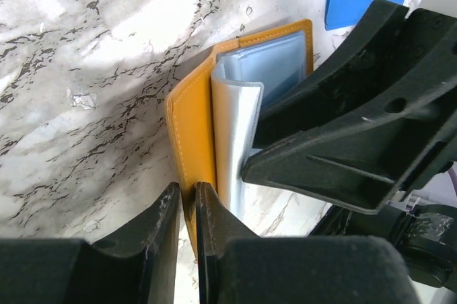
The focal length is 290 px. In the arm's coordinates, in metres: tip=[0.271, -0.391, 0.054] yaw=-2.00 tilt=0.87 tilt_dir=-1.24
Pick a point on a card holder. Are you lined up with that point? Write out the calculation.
Card holder: pixel (188, 99)
Going straight down, the gripper lands at: (152, 167)
Error right in the image ≈ -0.002 m
Error up in the image ≈ 0.045 m
Image right, in the arm's axes = (cos(yaw), sin(yaw)) = (cos(-2.00), sin(-2.00)) = (-0.416, -0.909)
Image up, in the arm's axes = (-sin(yaw), cos(yaw)) = (0.909, -0.416)
Move = error right × image right + error up × image up = -0.002 × (-0.416, -0.909) + 0.045 × (0.909, -0.416) = (0.042, -0.017) m
Goal = tip + move = (0.271, -0.391) + (0.042, -0.017) = (0.313, -0.408) m
Distance to move = √(0.042² + (-0.017)²) = 0.045 m
Lined up (within 0.02 m)? 0.045 ≥ 0.02, so no
